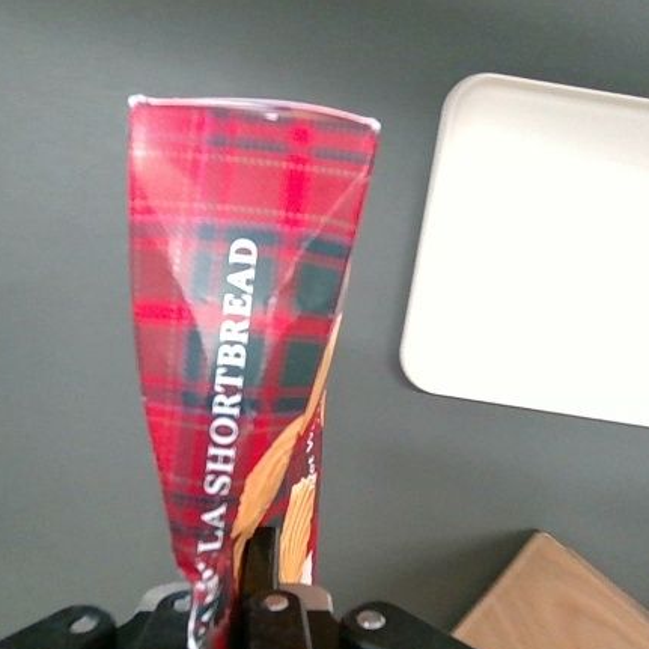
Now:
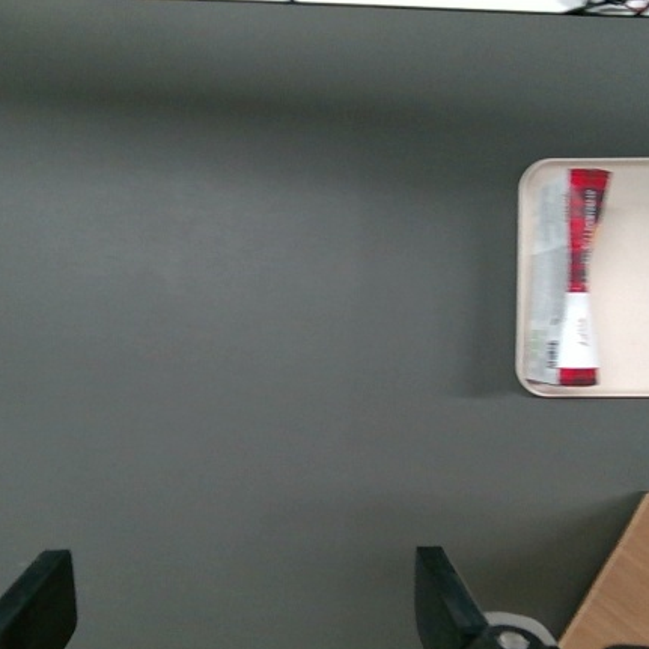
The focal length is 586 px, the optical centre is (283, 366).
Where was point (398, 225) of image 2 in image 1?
hidden
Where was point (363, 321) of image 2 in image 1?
hidden
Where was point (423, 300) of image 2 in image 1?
hidden
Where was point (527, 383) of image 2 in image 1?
[414, 372]
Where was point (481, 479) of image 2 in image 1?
[336, 485]
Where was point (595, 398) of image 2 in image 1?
[495, 404]
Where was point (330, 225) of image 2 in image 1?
hidden
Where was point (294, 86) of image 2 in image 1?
out of view
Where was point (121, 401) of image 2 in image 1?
out of view
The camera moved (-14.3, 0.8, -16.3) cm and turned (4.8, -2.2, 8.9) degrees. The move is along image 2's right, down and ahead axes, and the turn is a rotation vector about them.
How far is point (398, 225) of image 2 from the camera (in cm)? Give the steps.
Same point in image 1: hidden, so can't triangulate
Estimated depth ≈ 66.1 cm
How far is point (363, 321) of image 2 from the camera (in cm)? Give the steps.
Same point in image 1: hidden, so can't triangulate
Estimated depth ≈ 67.0 cm
